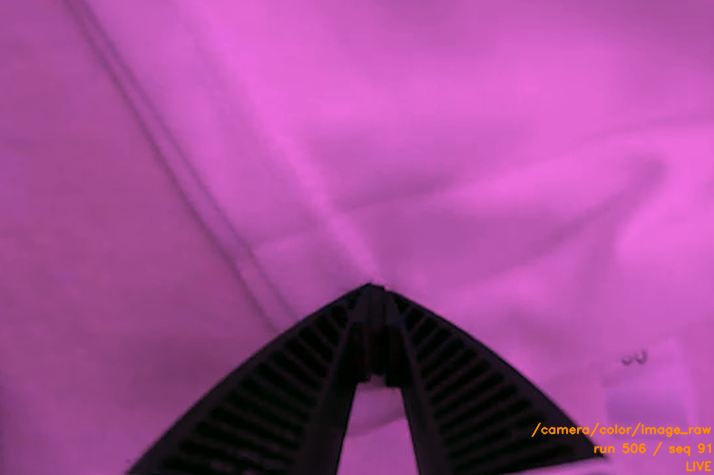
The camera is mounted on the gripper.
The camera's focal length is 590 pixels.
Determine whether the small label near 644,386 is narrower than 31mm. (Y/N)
Y.

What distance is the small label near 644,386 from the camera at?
Approx. 126mm.

